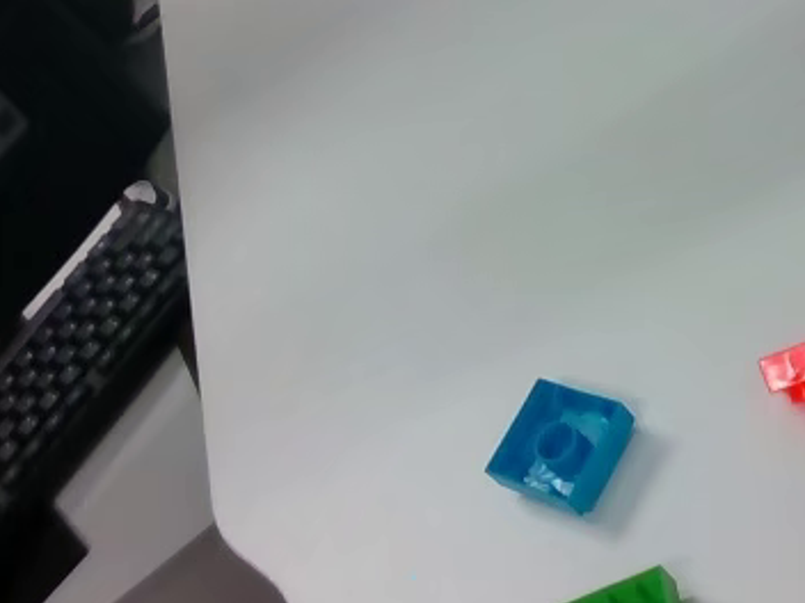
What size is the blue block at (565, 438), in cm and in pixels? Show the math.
Actual span ~ 3.2 cm
Edges: (535, 496), (590, 393)
Apparent span = sqrt((590 - 535)**2 + (496 - 393)**2) = 117 px
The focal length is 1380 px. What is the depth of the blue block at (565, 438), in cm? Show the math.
Distance = focal length * actual span / apparent span = 1380 * 3.2 / 117 = 37.7 cm
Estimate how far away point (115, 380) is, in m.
0.82
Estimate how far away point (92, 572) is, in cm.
75.5
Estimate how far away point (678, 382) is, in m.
0.38
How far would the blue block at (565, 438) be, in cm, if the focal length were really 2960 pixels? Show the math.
Distance = focal length * actual span / apparent span = 2960 * 3.2 / 117 = 81.0 cm
